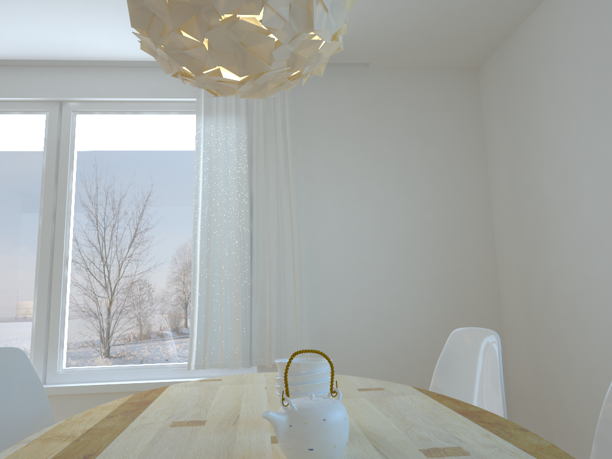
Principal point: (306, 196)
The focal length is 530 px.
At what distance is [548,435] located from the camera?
3115 millimetres

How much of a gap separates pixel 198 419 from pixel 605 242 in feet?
6.99

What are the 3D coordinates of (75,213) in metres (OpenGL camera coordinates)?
(-1.59, -0.12, -3.65)

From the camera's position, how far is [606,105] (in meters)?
2.56

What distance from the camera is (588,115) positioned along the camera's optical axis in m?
2.69

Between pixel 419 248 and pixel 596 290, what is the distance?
126 cm

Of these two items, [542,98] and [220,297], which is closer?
[542,98]

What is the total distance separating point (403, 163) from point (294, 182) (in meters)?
0.81

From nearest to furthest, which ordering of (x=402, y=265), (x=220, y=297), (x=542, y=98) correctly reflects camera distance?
1. (x=542, y=98)
2. (x=220, y=297)
3. (x=402, y=265)

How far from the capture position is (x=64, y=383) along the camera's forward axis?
134 inches

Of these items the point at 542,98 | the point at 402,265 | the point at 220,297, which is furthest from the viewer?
the point at 402,265

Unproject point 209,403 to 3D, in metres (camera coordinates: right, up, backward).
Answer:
(-0.30, -0.65, -1.65)

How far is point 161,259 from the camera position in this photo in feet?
11.9

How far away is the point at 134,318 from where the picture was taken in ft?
11.6

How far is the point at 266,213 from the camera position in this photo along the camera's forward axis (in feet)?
11.8

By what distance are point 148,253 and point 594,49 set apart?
2.94 meters

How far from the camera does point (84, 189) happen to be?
3.68 m

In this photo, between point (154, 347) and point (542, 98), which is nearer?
point (542, 98)

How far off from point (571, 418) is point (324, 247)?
1.75m

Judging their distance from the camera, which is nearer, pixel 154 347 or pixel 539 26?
pixel 539 26

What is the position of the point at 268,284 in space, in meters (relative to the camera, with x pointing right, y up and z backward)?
(-0.25, -0.58, -3.50)

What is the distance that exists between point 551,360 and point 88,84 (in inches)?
138

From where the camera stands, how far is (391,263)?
3681mm
